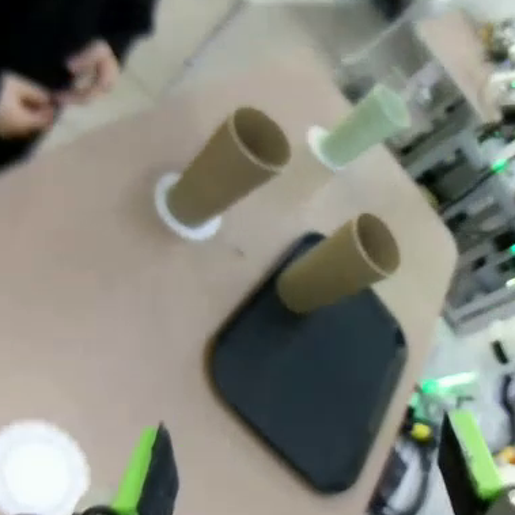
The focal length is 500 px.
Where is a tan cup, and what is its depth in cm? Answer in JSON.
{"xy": [359, 257], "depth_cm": 55.4}
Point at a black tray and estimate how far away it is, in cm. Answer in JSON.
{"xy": [311, 379], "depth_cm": 63.8}
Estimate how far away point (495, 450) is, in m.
1.11
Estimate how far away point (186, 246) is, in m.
0.61
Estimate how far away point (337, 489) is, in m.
0.57
